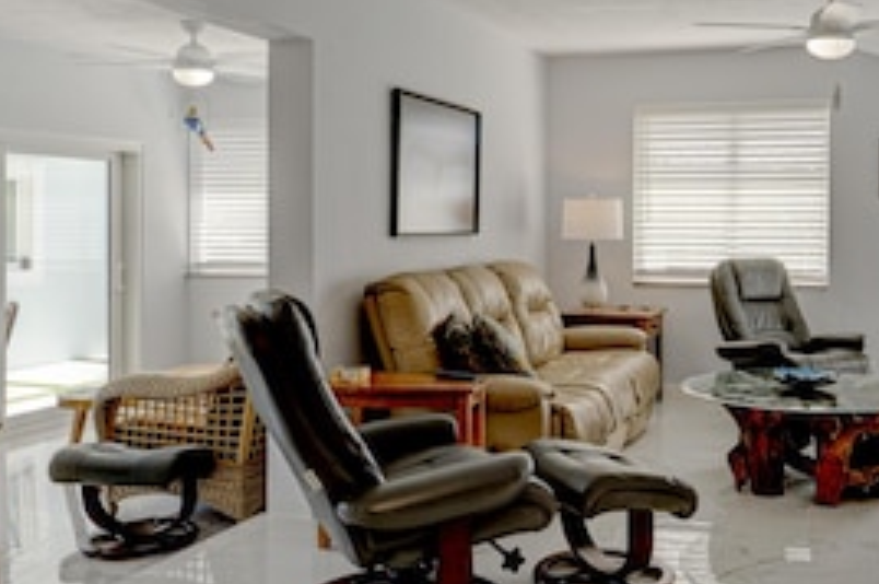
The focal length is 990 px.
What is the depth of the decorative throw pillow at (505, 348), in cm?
469.1
